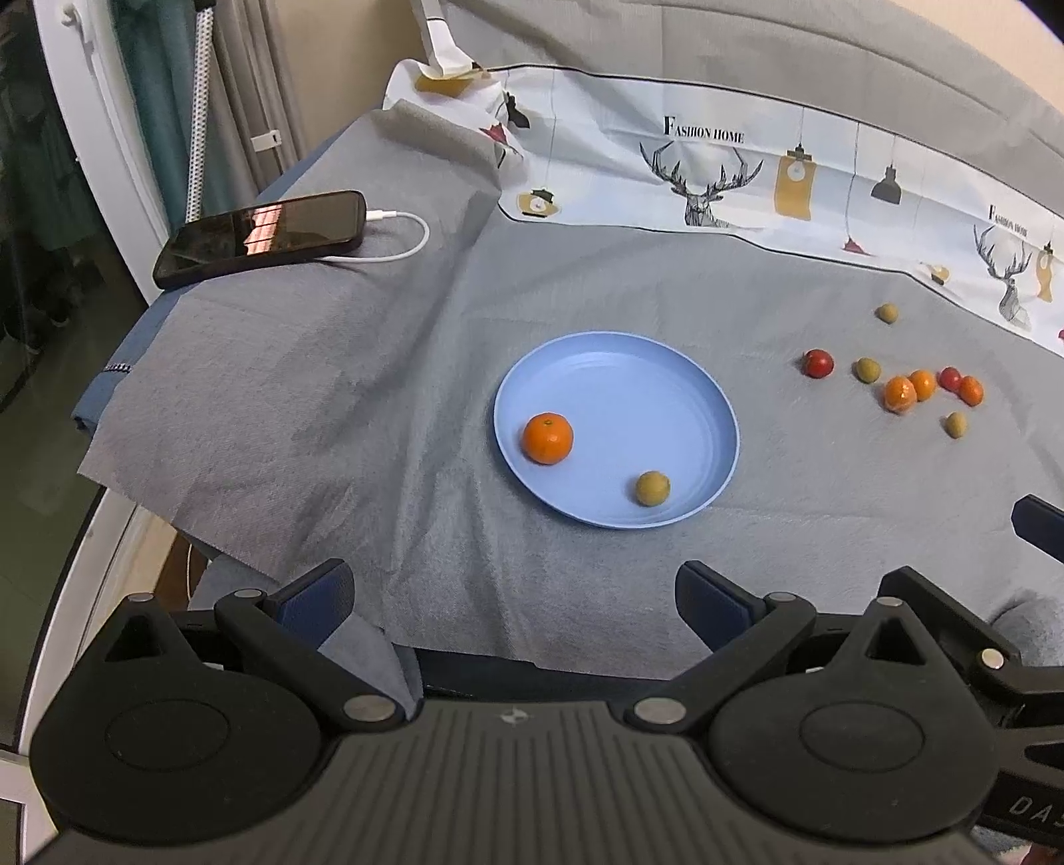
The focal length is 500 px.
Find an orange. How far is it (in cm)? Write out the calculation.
Pixel: (548, 434)
Endpoints: (547, 412), (547, 464)
Size in the image = 464 - 412 = 52 px
True size ~ 3.9 cm
Distance = focal length * true size / size in the image = 500 * 3.9 / 52 = 37.5 cm
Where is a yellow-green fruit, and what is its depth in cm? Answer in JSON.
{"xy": [652, 488], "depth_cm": 34.5}
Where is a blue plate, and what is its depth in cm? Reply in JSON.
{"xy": [640, 406], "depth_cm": 41.1}
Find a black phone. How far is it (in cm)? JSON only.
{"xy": [297, 229], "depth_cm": 29.8}
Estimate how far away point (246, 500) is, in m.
0.23
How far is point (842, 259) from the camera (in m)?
0.55
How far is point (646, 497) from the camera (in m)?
0.35
